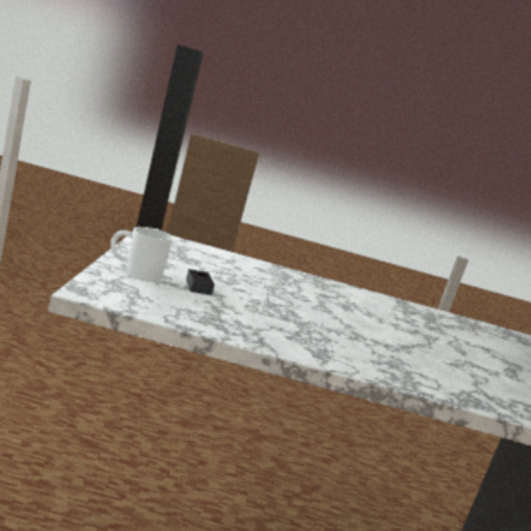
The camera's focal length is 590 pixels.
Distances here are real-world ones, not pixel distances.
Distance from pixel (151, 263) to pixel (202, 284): 10.3 cm
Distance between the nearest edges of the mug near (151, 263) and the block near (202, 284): 4.9 cm
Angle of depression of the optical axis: 14°
